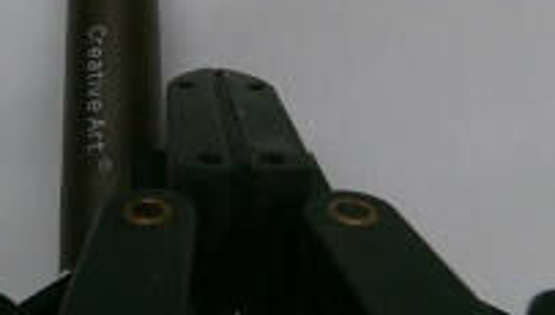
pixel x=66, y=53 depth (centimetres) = 11.3
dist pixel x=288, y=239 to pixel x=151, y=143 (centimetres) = 3.0
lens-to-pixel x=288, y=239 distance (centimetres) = 8.2
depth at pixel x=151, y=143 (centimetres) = 9.7
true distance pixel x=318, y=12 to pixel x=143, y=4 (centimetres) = 4.0
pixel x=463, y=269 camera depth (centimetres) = 12.0
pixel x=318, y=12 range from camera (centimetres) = 13.3
